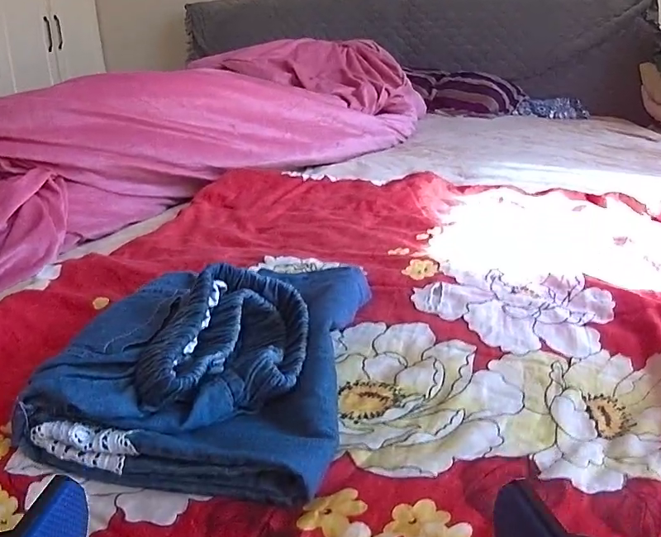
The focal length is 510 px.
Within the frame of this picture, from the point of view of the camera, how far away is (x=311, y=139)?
0.965 metres

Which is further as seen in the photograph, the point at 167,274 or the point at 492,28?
the point at 492,28

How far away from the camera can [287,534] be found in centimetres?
20.2

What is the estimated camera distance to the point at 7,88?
2.129 metres

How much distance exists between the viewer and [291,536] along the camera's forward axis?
0.201m

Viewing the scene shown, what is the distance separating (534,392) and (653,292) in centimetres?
20.1

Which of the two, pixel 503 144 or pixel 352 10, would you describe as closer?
pixel 503 144

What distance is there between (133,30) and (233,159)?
237.8cm

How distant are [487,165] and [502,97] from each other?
3.181 feet

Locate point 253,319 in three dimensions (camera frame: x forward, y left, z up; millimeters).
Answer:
(317, 49, -32)

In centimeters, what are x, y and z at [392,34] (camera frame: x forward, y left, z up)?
(202.6, -28.1, 102.1)

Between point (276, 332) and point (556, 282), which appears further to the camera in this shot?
point (556, 282)

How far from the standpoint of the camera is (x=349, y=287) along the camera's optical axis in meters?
0.368

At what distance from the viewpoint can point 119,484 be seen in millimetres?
237

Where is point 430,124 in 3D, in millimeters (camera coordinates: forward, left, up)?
(1543, -319, 460)

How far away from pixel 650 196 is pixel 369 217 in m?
0.424

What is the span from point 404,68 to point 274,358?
6.517ft

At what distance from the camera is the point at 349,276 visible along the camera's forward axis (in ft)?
1.255

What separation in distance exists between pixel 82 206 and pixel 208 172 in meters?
0.219

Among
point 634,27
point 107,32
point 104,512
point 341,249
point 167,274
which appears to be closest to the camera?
point 104,512

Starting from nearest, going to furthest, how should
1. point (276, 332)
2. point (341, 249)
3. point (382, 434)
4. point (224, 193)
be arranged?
1. point (382, 434)
2. point (276, 332)
3. point (341, 249)
4. point (224, 193)

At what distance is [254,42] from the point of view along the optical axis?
2.231 metres

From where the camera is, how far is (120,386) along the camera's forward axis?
25.6 centimetres
